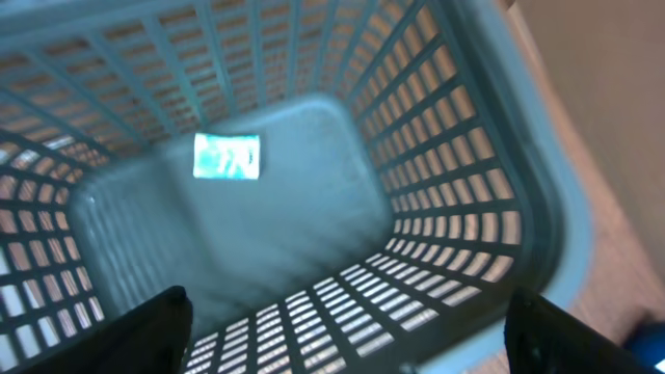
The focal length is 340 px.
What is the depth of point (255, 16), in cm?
25.6
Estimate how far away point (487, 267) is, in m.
0.261
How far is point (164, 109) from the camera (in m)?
0.339
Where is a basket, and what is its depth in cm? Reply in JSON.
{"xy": [349, 261], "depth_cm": 43.1}
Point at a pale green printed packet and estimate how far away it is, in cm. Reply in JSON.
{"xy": [227, 155], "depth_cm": 41.0}
